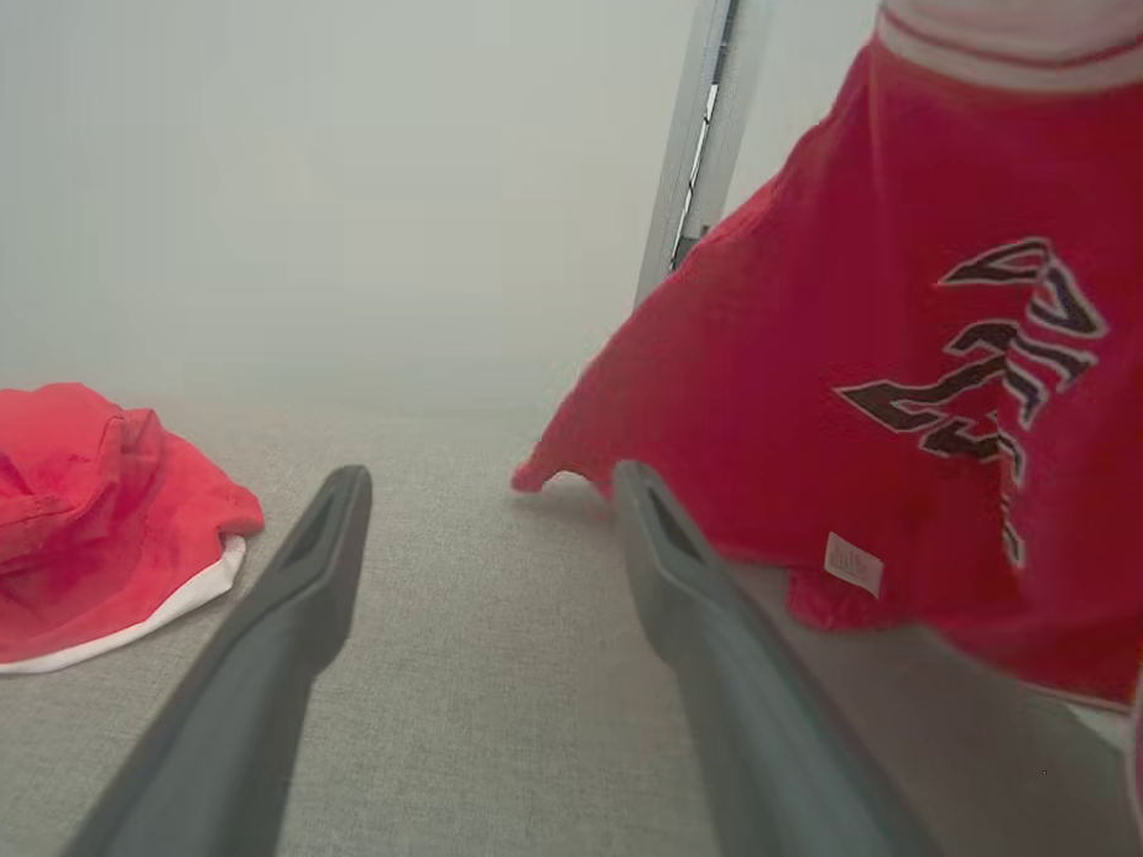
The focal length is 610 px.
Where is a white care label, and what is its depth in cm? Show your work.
Location: (851, 564)
Opposite edges: (826, 550), (881, 578)
Size in pixels = sqrt((881 - 826)**2 + (578 - 550)**2) = 62 px
Real size ~ 2.6 cm
Depth = focal length * real size / size in pixels = 610 * 2.6 / 62 = 25.6 cm
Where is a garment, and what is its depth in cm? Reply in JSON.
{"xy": [37, 531], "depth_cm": 21.8}
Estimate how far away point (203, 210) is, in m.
0.680
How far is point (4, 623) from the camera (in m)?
0.224
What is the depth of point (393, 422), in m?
0.452
